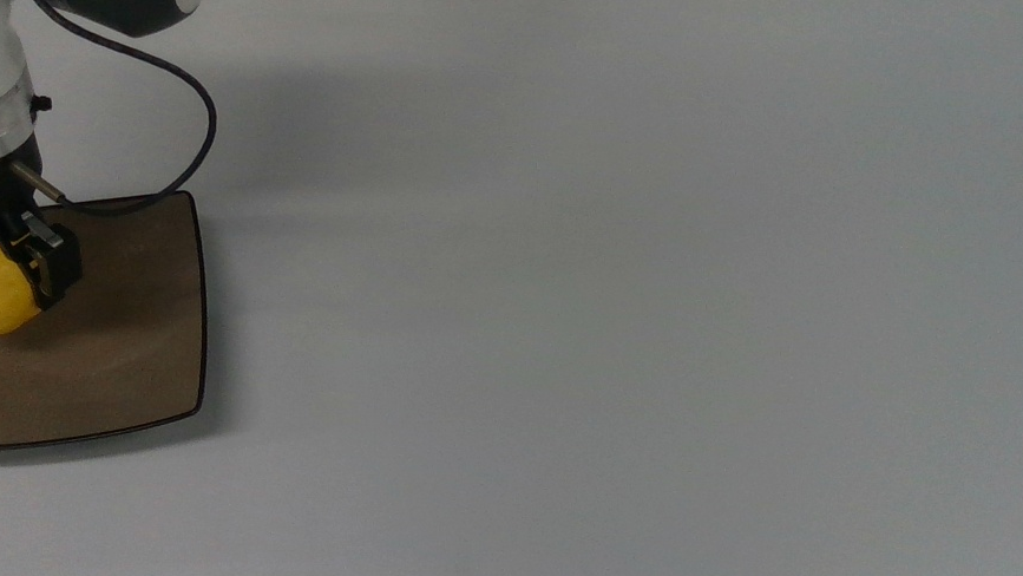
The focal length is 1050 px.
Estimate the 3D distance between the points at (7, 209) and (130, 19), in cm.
17.2
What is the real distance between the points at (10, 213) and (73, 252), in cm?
4.9
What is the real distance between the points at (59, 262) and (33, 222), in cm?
3.2
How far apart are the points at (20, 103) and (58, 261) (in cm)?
12.8
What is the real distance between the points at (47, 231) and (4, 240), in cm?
3.8
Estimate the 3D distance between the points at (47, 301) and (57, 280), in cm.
5.7
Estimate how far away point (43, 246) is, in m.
0.720
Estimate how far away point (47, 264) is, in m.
0.726
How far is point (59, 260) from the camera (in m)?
0.734
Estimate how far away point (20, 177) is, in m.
0.696
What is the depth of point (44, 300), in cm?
80.1
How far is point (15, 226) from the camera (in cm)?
72.2
